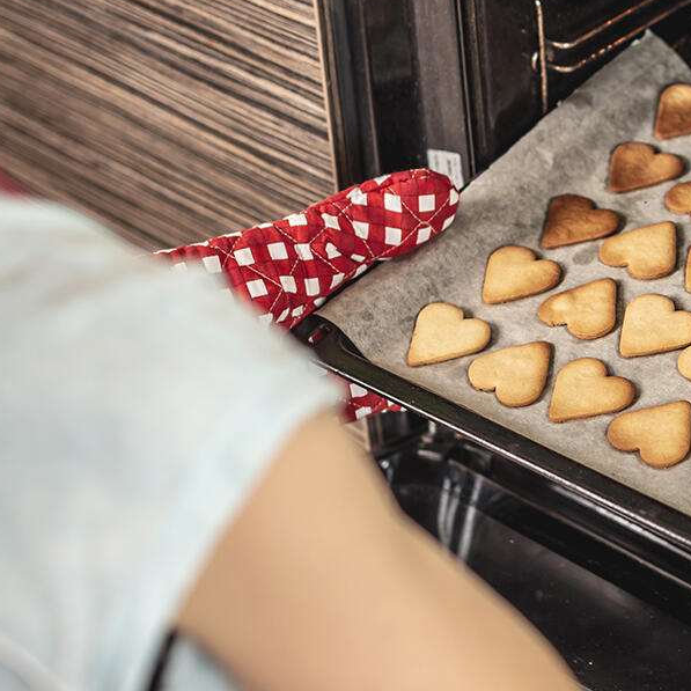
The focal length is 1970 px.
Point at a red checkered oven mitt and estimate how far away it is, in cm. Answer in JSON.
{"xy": [328, 248], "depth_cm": 112.7}
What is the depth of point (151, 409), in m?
0.714
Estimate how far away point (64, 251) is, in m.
0.732
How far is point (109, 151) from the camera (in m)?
1.468
